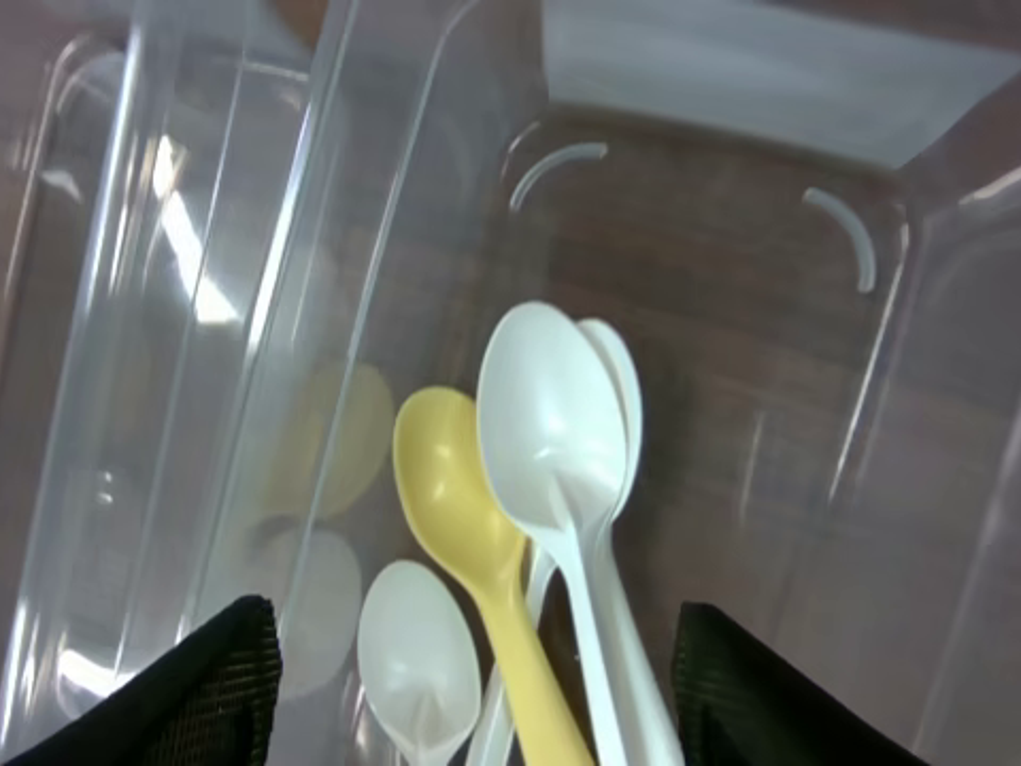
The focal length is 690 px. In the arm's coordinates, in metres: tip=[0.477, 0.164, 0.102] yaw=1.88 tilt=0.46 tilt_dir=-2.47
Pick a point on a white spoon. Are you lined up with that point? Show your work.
White spoon: pixel (417, 650)
Where the gripper would land: (528, 522)
Error right in the picture: about -0.033 m
Error up in the picture: about -0.041 m
Picture right, in the arm's axes = (cos(yaw), sin(yaw)) = (cos(1.88), sin(1.88)) = (-0.304, 0.953)
Picture up, in the arm's axes = (-sin(yaw), cos(yaw)) = (-0.953, -0.304)
Move = error right * picture right + error up * picture up = -0.033 * (-0.304, 0.953) + (-0.041) * (-0.953, -0.304) = (0.049, -0.019) m
Goal = tip + move = (0.477, 0.164) + (0.049, -0.019) = (0.526, 0.145) m
Distance to move = sqrt(0.049^2 + (-0.019)^2) = 0.053 m
Lined up (within 0.02 m)? 0.053 >= 0.02, so no
